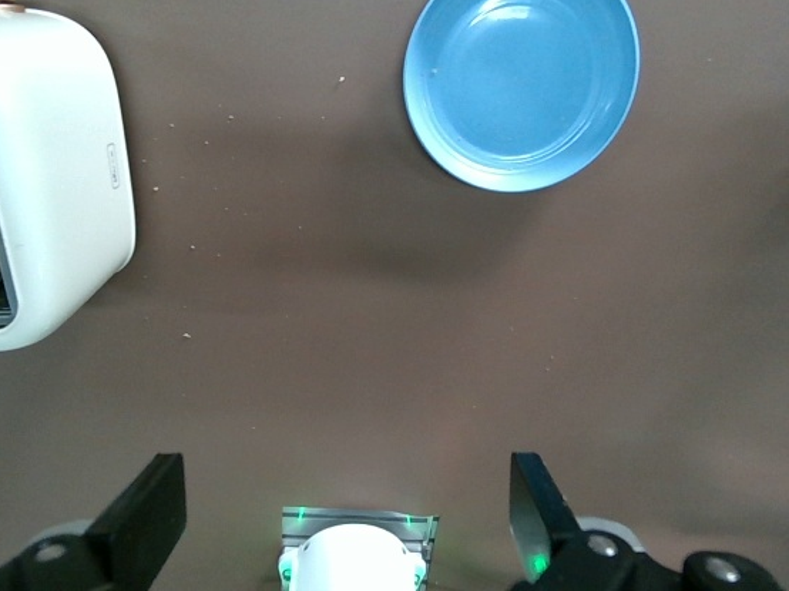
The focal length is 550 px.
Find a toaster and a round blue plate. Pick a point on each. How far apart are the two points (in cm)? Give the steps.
Toaster: at (30, 224), depth: about 35.4 cm
Round blue plate: at (520, 74), depth: about 47.7 cm
Offset in the image plane: about 37.2 cm
Depth offset = 47.7 - 35.4 = 12.3 cm
Total distance = sqrt(offset in the image plane^2 + depth offset^2) = sqrt(37.2^2 + 12.3^2) = 39.2 cm
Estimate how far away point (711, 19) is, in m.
0.470
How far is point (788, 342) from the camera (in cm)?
60.7
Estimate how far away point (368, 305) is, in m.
0.569
